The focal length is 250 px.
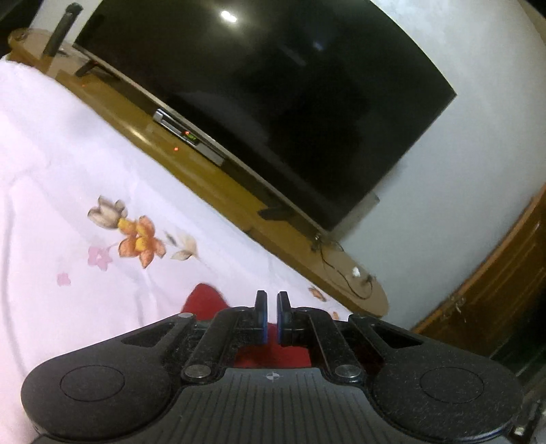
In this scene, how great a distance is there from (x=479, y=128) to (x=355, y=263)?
968mm

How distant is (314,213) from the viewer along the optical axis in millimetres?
802

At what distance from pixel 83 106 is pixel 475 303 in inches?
71.69

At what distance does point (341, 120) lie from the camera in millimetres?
669

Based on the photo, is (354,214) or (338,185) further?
(354,214)

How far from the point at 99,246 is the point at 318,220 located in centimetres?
71.8

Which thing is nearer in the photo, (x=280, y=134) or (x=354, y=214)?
(x=280, y=134)

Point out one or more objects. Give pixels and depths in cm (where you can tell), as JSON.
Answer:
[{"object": "pale pink sheet", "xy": [68, 153], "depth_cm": 17.2}, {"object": "brown wooden door", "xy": [495, 273]}, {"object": "tiny lit display", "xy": [192, 137], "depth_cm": 69.8}, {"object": "white wall", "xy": [478, 136], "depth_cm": 90.0}, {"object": "long wooden TV table", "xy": [191, 170], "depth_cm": 62.0}, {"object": "big black flat-screen TV", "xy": [273, 102], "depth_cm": 65.1}]

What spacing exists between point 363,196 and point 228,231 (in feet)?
1.923

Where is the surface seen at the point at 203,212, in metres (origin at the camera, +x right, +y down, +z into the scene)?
(-0.081, -0.028, 0.294)

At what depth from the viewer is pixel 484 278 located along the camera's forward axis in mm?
1087

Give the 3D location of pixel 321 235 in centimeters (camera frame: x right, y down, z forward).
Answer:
(19.3, -0.3, 100.0)

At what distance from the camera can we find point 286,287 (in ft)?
1.007

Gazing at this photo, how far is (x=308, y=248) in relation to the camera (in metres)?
0.784

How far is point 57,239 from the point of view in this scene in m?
0.121

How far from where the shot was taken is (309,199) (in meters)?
0.780

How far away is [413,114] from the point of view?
0.646 m

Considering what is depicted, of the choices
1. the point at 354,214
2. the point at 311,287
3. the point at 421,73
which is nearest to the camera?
the point at 311,287
